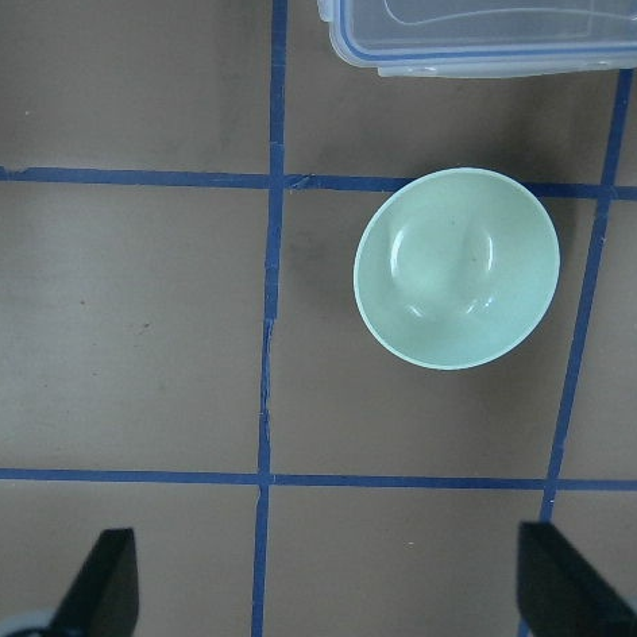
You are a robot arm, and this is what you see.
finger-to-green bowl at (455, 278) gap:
33.6 centimeters
